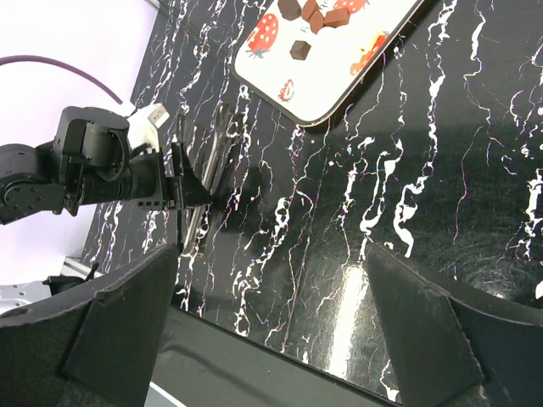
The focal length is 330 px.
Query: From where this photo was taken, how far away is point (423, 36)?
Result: 42.2 cm.
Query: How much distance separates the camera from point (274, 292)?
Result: 45.3 cm.
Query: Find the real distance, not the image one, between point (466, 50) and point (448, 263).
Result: 25.1 cm.
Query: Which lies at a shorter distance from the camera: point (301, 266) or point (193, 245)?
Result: Point (301, 266).
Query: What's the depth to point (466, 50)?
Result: 38.7 cm.
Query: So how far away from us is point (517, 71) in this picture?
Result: 35.1 cm.
